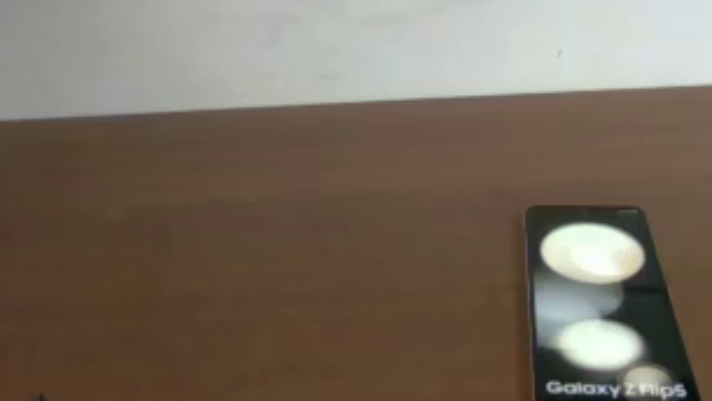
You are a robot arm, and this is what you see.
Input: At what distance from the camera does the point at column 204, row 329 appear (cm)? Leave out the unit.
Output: 39.2
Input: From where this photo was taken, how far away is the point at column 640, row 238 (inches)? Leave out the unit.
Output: 16.3
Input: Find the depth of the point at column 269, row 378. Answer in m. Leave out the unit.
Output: 0.356
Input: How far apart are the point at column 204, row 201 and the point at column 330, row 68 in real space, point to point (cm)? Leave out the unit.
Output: 17.0
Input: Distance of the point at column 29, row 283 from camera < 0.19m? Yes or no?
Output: No
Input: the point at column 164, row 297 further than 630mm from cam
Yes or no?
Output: No
